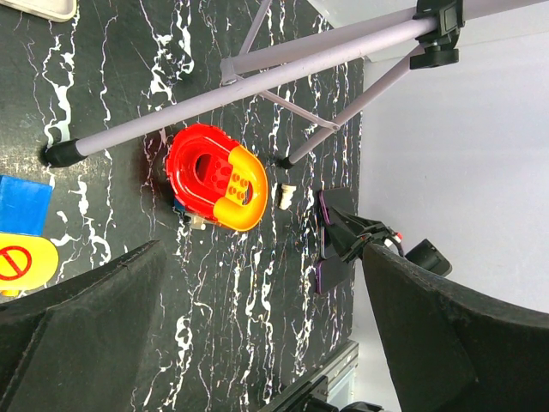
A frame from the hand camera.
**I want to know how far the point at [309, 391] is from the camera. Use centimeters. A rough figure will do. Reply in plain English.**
Looking through the camera, the point at [309, 391] is about 67 cm away.

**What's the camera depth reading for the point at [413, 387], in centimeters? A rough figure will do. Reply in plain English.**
The distance from the camera to the point at [413, 387] is 10 cm.

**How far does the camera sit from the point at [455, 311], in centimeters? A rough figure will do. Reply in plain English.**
Relative to the camera, the point at [455, 311] sits at a depth of 8 cm.

